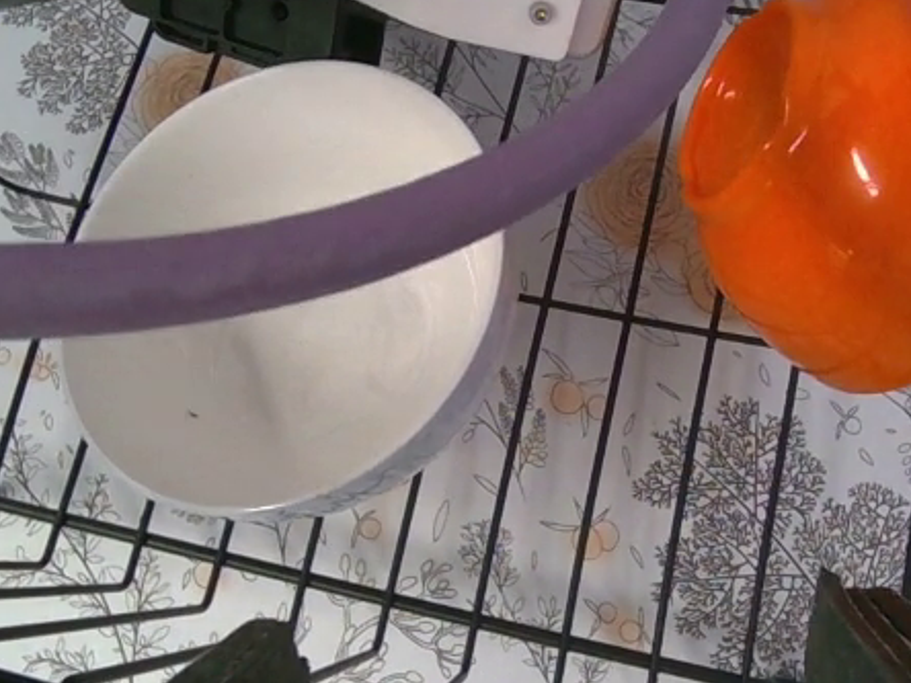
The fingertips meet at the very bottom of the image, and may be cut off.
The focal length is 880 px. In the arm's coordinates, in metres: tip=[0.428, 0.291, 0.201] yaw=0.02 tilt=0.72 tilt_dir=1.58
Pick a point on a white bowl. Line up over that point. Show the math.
White bowl: pixel (339, 136)
Going straight down, the gripper lands at: (553, 629)
Gap right in the image: about -0.056 m
Gap up in the image: about 0.127 m
Image right, in the arm's axes = (cos(yaw), sin(yaw)) = (cos(0.02), sin(0.02)) = (1.000, 0.020)
Image up, in the arm's axes = (-sin(yaw), cos(yaw)) = (-0.020, 1.000)
Move = gap right * image right + gap up * image up = -0.056 * (1.000, 0.020) + 0.127 * (-0.020, 1.000) = (-0.059, 0.126) m
New position = tip + move = (0.428, 0.291) + (-0.059, 0.126) = (0.369, 0.417) m
Distance to move = sqrt((-0.059)^2 + 0.126^2) = 0.139 m
Lined up before moving (within 0.02 m)? 0.139 >= 0.02, so no
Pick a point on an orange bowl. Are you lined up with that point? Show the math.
Orange bowl: pixel (907, 99)
Going straight down, the gripper lands at: (553, 629)
Gap right in the image: about 0.076 m
Gap up in the image: about 0.110 m
Image right, in the arm's axes = (cos(yaw), sin(yaw)) = (cos(0.02), sin(0.02)) = (1.000, 0.020)
Image up, in the arm's axes = (-sin(yaw), cos(yaw)) = (-0.020, 1.000)
Move = gap right * image right + gap up * image up = 0.076 * (1.000, 0.020) + 0.110 * (-0.020, 1.000) = (0.074, 0.112) m
New position = tip + move = (0.428, 0.291) + (0.074, 0.112) = (0.502, 0.403) m
Distance to move = sqrt(0.074^2 + 0.112^2) = 0.134 m
Lined up (within 0.02 m)? 0.134 >= 0.02, so no
